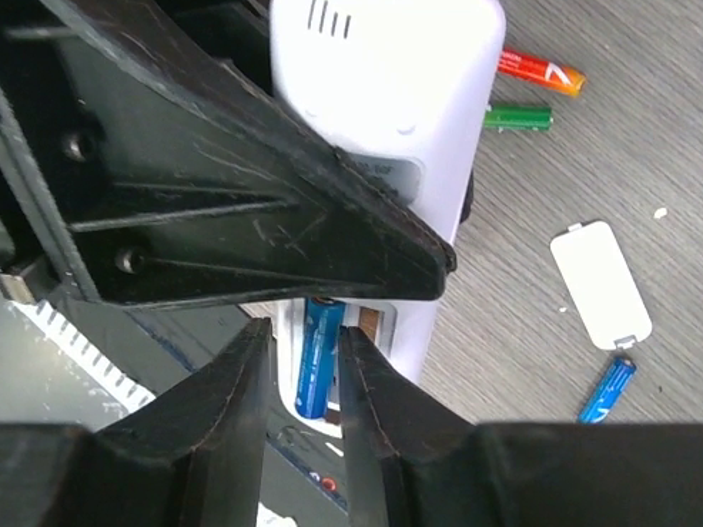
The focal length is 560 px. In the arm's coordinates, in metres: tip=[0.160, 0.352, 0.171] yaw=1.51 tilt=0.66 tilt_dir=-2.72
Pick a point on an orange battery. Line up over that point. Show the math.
Orange battery: pixel (521, 66)
Going straight down, the gripper lands at: (305, 330)
Error right in the image ~ 0.047 m
Error up in the image ~ 0.074 m
Image right, in the arm's axes = (cos(yaw), sin(yaw)) = (cos(1.51), sin(1.51)) = (0.061, 0.998)
Image up, in the arm's axes = (-sin(yaw), cos(yaw)) = (-0.998, 0.061)
Move = error right * image right + error up * image up = 0.047 * (0.061, 0.998) + 0.074 * (-0.998, 0.061) = (-0.071, 0.051) m
Target = tip + move = (0.160, 0.352) + (-0.071, 0.051) = (0.089, 0.403) m
Distance to move = sqrt((-0.071)**2 + 0.051**2) = 0.087 m
Already lined up (within 0.02 m)? 0.087 >= 0.02, so no
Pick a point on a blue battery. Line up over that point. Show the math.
Blue battery: pixel (321, 312)
Going straight down, the gripper lands at: (305, 330)
Error right in the image ~ 0.006 m
Error up in the image ~ 0.007 m
Image right, in the arm's axes = (cos(yaw), sin(yaw)) = (cos(1.51), sin(1.51)) = (0.061, 0.998)
Image up, in the arm's axes = (-sin(yaw), cos(yaw)) = (-0.998, 0.061)
Move = error right * image right + error up * image up = 0.006 * (0.061, 0.998) + 0.007 * (-0.998, 0.061) = (-0.007, 0.006) m
Target = tip + move = (0.160, 0.352) + (-0.007, 0.006) = (0.153, 0.358) m
Distance to move = sqrt((-0.007)**2 + 0.006**2) = 0.009 m
Already lined up (within 0.02 m)? 0.009 < 0.02, so yes
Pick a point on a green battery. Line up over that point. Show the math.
Green battery: pixel (534, 117)
Going straight down, the gripper lands at: (305, 330)
Error right in the image ~ 0.055 m
Error up in the image ~ 0.052 m
Image right, in the arm's axes = (cos(yaw), sin(yaw)) = (cos(1.51), sin(1.51)) = (0.061, 0.998)
Image up, in the arm's axes = (-sin(yaw), cos(yaw)) = (-0.998, 0.061)
Move = error right * image right + error up * image up = 0.055 * (0.061, 0.998) + 0.052 * (-0.998, 0.061) = (-0.049, 0.058) m
Target = tip + move = (0.160, 0.352) + (-0.049, 0.058) = (0.111, 0.410) m
Distance to move = sqrt((-0.049)**2 + 0.058**2) = 0.076 m
Already lined up (within 0.02 m)? 0.076 >= 0.02, so no
